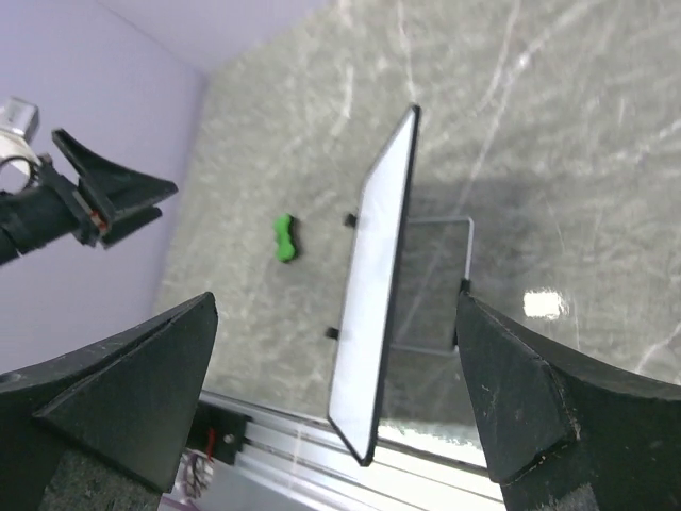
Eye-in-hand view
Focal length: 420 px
Of the point at (47, 95) and the point at (302, 193), the one nearer the lens is the point at (302, 193).
Of the point at (515, 60) and the point at (103, 86), the one nearer the lens is the point at (515, 60).
Of the point at (361, 127) and the point at (181, 415), the one nearer the lens is the point at (181, 415).
The range from the camera to the point at (421, 39) is 59 centimeters.
In the real scene, the point at (361, 127) and the point at (103, 86) are separated by 59 centimeters, point to point.
